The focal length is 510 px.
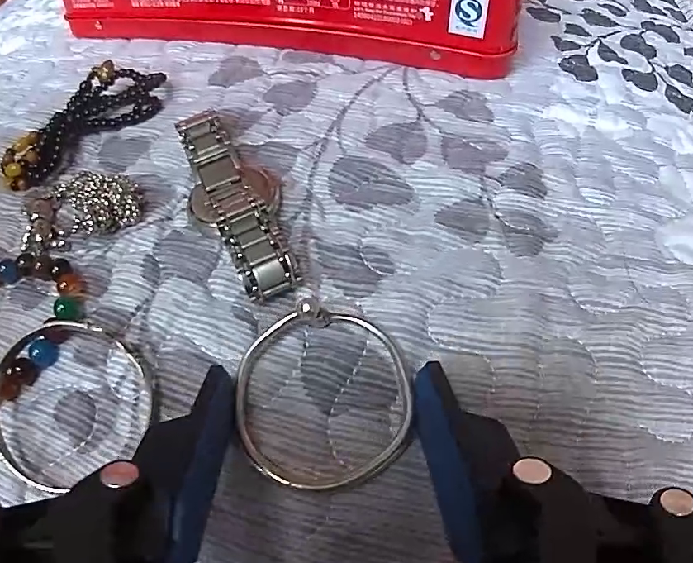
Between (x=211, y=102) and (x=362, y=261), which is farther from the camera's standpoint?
(x=211, y=102)

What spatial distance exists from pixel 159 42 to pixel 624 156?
0.227 m

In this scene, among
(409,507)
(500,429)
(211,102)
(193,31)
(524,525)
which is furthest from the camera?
(193,31)

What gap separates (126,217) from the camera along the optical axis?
156 mm

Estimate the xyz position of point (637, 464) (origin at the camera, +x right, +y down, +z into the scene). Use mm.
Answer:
(76, 49, 112)

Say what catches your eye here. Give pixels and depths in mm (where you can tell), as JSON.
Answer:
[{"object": "grey leaf-patterned bedspread", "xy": [614, 263], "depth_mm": 149}, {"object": "steel-link watch", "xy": [238, 201], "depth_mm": 150}, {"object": "thin silver bangle", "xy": [325, 401]}]

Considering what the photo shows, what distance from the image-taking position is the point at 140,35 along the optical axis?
0.230 metres

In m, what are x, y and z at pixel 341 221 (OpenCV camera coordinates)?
(-0.002, -0.019, 0.159)

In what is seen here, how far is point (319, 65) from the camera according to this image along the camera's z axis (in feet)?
0.689

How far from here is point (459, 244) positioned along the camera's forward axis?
0.154m

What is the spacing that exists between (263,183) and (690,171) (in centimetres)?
17.2

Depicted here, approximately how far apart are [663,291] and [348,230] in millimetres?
105

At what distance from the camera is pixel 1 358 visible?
0.129 m

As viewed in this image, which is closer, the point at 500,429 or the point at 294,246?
the point at 500,429

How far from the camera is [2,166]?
167 mm

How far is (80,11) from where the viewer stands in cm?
22.4

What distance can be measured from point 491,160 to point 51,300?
157 mm

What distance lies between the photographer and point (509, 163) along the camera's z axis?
0.569 feet
